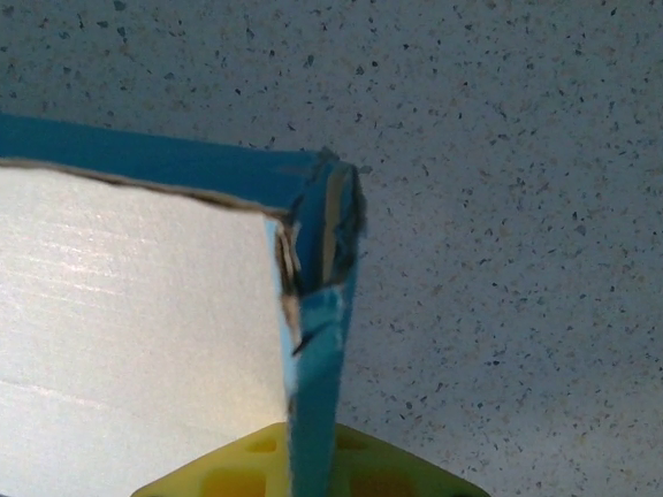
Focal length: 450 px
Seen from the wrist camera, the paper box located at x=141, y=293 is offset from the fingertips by 2.2 in to the left.
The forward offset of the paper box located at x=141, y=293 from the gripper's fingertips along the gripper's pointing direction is 2.6 in.
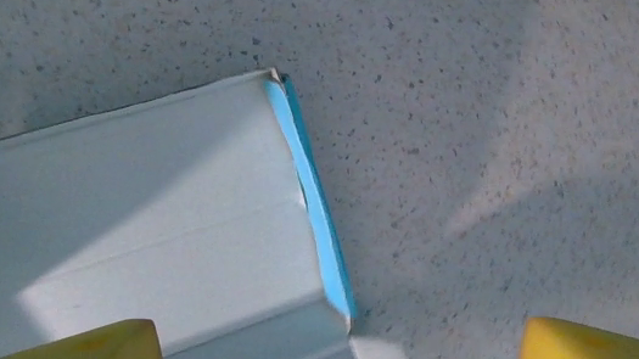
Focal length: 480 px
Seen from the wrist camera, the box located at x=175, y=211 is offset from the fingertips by 3.4 in to the left.
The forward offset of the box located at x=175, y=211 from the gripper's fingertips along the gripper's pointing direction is 5.8 in.
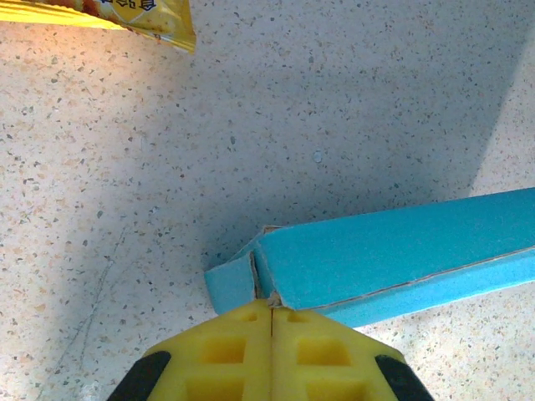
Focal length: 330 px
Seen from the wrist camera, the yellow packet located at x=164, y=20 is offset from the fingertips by 2.4 in to the left.
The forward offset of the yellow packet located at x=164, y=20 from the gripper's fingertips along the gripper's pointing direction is 5.3 in.
